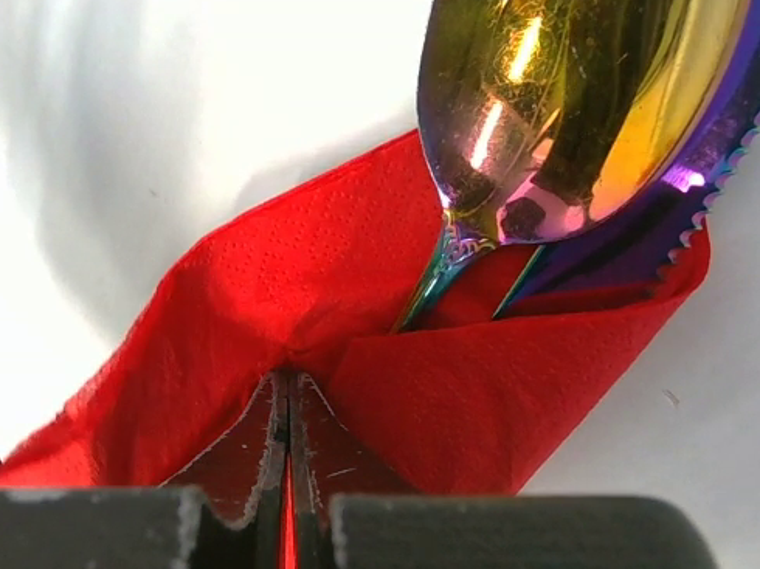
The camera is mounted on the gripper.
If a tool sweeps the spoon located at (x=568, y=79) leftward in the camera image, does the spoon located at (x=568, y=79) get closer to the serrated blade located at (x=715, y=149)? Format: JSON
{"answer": "no"}
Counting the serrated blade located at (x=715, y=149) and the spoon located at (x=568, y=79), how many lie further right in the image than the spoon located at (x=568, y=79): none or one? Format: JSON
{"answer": "one"}
